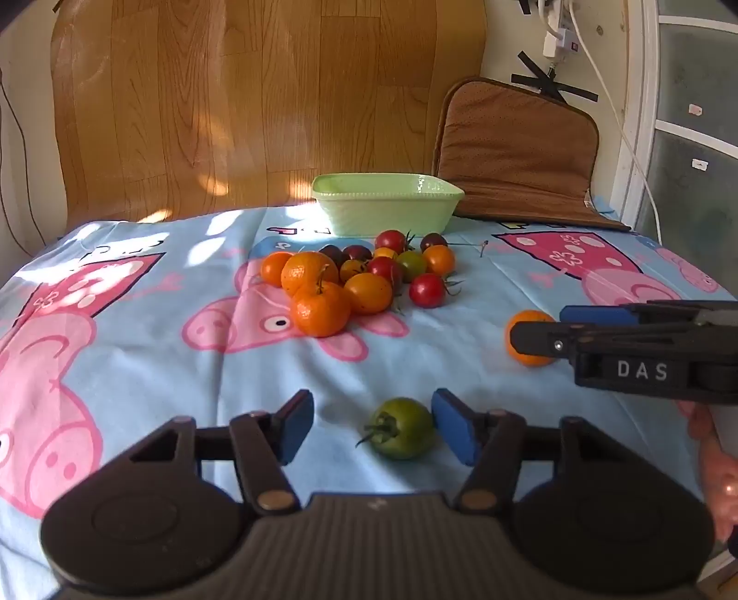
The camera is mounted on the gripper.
[request] When you look at this photo, can you tell me which of the two, the pale green rectangular dish at x=388, y=203 or the green tomato at x=400, y=434, is positioned farther away from the camera that took it? Tell me briefly.
[reply] The pale green rectangular dish.
[request] What's the camera depth reading for the wood-grain sheet at x=258, y=102, in centimeters? Tell me briefly.
[reply] Looks like 43.5 cm.
[request] How far does the light-blue cartoon-pig cloth at x=139, y=333 lie from the point of view of this shot, in centimeters? Tell me briefly.
[reply] About 21.6 cm from the camera.
[request] Between the pale green rectangular dish at x=388, y=203 and the light-blue cartoon-pig cloth at x=139, y=333, how far is it, in centimeters? Tell me briefly.
[reply] Straight line: 26.7 cm.
[request] Pixel x=656, y=174 vs pixel x=291, y=464, which is nearer the lens? Answer in a sentence.
[reply] The nearer one is pixel x=291, y=464.
[request] Tell me the distance between the brown cushion at x=517, y=153 and the wood-grain sheet at x=258, y=102. [centimeters] Tell me briefly.
[reply] Estimated: 45.9 cm.
[request] Is the brown cushion at x=517, y=153 nearer to the point the photo was taken from than pixel x=370, y=51? Reply YES or NO.
[reply] NO.
[request] quick check: pixel x=185, y=80 or pixel x=404, y=415 closer to cam? Tell me briefly.
[reply] Pixel x=404, y=415.
